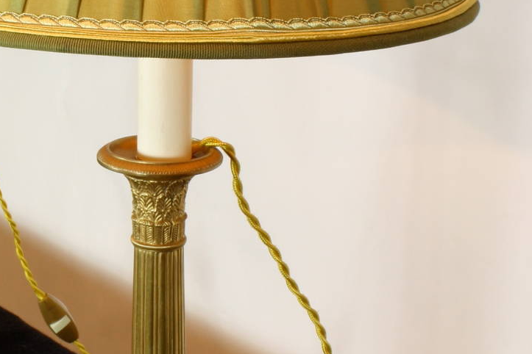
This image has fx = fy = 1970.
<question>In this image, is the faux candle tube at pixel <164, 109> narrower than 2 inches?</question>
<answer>Yes</answer>
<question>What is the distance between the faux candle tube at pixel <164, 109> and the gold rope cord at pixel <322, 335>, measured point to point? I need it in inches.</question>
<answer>6.6 inches</answer>
